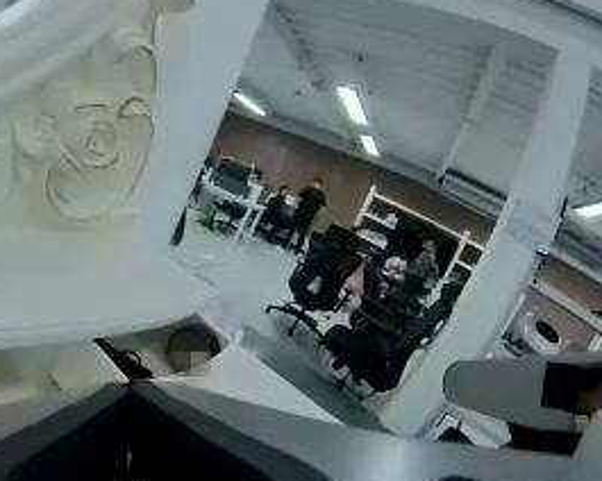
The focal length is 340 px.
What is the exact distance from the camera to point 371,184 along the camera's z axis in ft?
17.107

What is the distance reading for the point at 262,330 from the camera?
3.267 m

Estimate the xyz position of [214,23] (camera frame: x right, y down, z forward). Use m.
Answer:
(-0.084, -0.266, 0.375)

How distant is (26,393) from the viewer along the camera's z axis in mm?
189

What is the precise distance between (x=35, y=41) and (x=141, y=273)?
21.5 cm

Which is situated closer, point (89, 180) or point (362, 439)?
point (362, 439)

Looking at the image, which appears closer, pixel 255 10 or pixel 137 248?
pixel 137 248

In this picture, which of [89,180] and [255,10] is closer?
[89,180]

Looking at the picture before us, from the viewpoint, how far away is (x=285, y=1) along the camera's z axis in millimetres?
2680

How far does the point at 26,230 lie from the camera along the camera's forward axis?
224 millimetres

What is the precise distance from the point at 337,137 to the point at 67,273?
527.5 centimetres

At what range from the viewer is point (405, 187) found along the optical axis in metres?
5.364

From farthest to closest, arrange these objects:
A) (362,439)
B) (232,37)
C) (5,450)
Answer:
(232,37), (362,439), (5,450)

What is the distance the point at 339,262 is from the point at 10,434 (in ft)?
11.179

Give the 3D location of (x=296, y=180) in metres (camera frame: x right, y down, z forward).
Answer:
(-0.046, -0.884, 5.307)

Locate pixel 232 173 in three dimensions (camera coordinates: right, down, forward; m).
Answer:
(-1.011, -1.044, 5.346)

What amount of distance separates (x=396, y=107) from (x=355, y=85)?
630 mm

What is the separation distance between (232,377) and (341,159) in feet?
16.524

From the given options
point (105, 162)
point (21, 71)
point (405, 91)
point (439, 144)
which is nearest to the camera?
point (21, 71)

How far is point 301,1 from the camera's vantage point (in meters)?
2.594

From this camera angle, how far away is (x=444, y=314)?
8.540 ft

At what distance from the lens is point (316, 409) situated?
42.5cm

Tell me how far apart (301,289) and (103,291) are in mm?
3419
